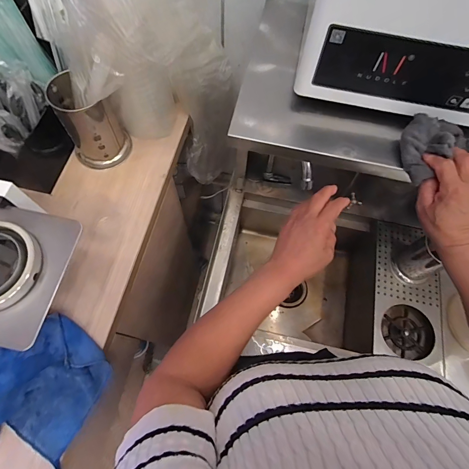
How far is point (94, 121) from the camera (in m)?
0.587
